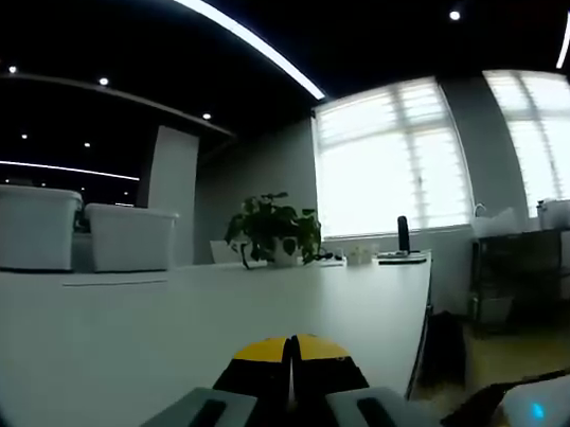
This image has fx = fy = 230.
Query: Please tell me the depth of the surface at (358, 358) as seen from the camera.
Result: Around 12 centimeters.
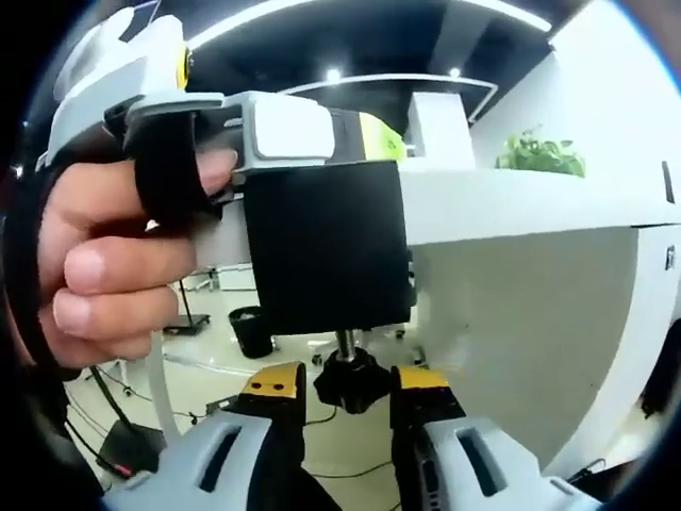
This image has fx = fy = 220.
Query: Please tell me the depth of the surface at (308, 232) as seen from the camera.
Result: Around 7 centimeters.
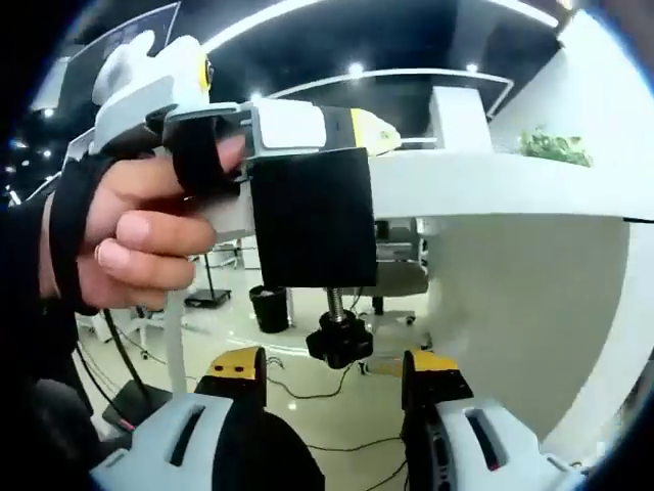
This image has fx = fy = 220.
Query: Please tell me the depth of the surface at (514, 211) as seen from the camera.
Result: Around 6 centimeters.
